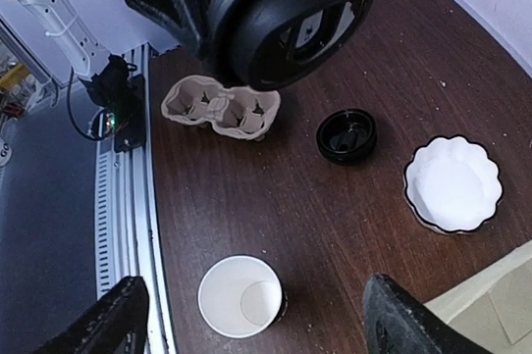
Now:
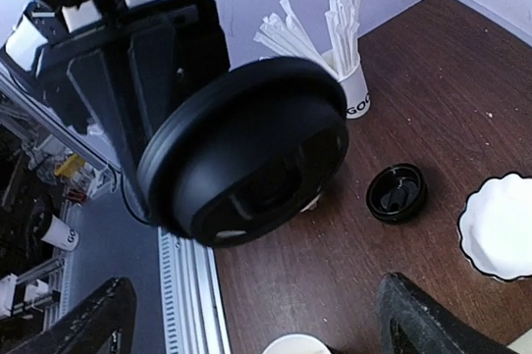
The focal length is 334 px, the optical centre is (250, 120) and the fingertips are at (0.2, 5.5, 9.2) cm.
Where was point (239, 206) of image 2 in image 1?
[284, 47]
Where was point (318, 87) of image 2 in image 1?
out of view
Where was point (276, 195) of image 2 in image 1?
[305, 48]
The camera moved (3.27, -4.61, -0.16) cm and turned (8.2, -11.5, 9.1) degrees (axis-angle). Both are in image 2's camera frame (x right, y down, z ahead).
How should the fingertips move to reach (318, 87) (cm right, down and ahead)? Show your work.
Same point in image 1: out of view, so can't triangulate
Depth ≈ 11.2 cm
Right of the camera = (x - centre x) · depth / focal length = (318 - 250) · 11.2 / 334 = 2.3 cm
Down from the camera = (y - centre y) · depth / focal length = (87 - 120) · 11.2 / 334 = -1.1 cm
Offset = (right, down, depth) - fingertips = (2.3, -1.1, 11.2) - (0.2, 5.5, 9.2) = (2.1, -6.6, 2.0) cm
Would the fingertips close on that exact spot? no
